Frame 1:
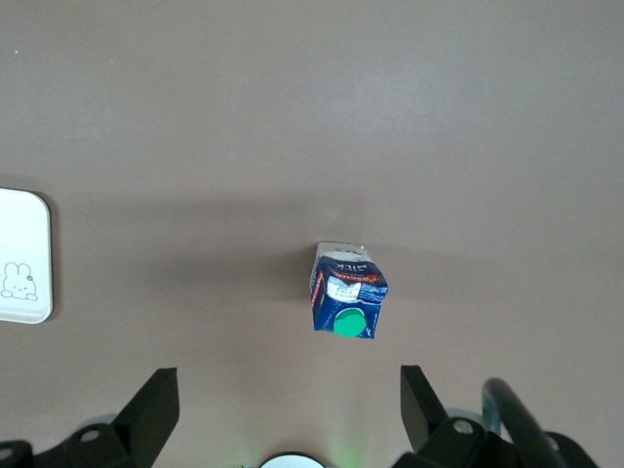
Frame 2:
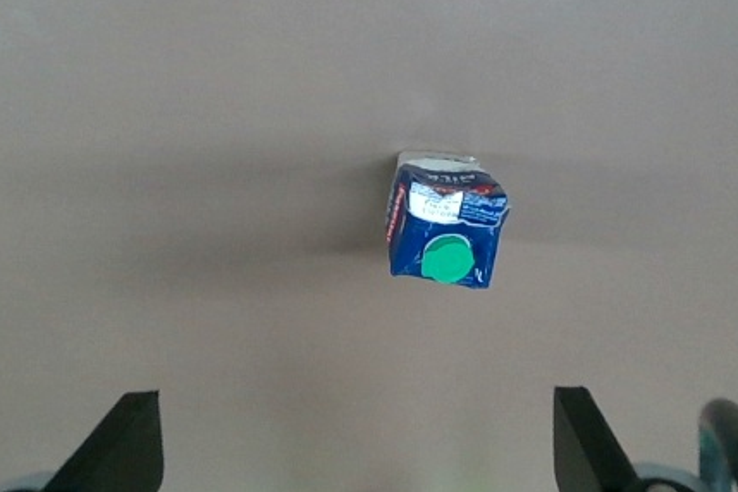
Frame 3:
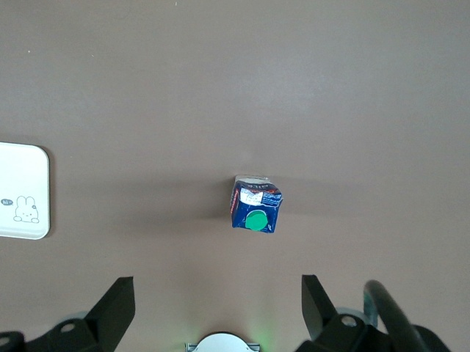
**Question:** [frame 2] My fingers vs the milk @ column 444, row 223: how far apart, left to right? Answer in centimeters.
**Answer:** right: 4.1 cm

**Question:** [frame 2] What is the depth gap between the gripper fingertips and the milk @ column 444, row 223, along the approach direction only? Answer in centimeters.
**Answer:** 26.5 cm

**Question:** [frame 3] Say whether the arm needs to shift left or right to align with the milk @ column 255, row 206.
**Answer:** right

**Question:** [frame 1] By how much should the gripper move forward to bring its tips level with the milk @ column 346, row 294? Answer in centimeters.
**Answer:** 22.1 cm

